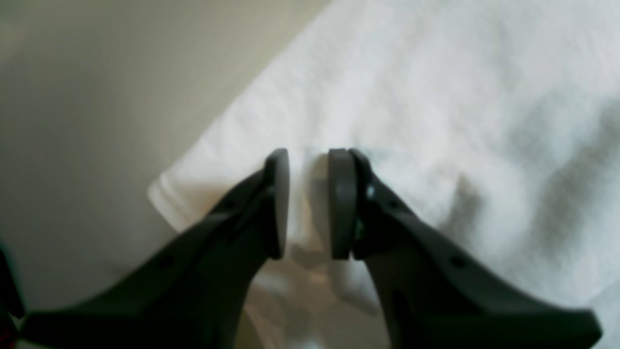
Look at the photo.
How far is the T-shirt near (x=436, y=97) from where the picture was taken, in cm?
It's 12.0 centimeters away.
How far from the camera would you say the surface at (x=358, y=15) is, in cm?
Roughly 12.2 centimeters from the viewpoint.
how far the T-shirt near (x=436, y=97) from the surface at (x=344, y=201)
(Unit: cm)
The distance is about 7.0 centimeters.
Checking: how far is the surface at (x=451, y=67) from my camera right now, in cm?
Maybe 11.6 centimeters.
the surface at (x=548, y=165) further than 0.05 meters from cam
yes
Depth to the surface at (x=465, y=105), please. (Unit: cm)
11.7 centimeters or so.
